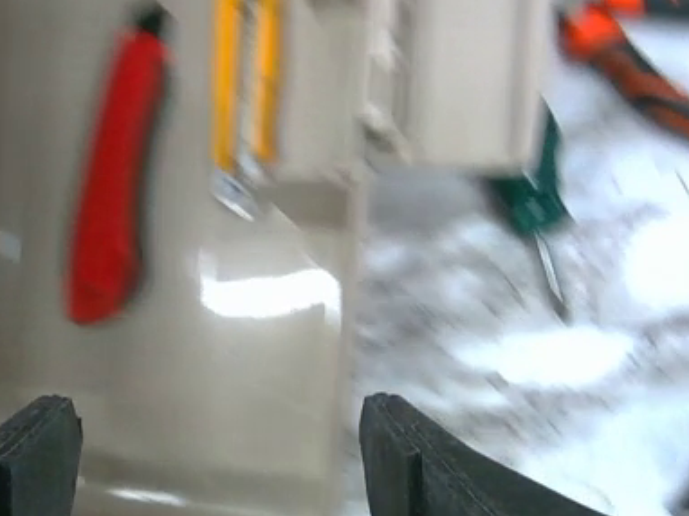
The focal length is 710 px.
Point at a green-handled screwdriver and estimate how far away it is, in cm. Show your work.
Location: (529, 199)
Opposite edges: (507, 220), (566, 214)
Span in the image = sqrt((566 - 507)^2 + (220 - 214)^2) = 59 px
Actual span: about 2.3 cm
Depth = focal length * actual span / span in the image = 710 * 2.3 / 59 = 27.7 cm
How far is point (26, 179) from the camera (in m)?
0.37
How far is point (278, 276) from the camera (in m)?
0.34
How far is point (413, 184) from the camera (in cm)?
32.5
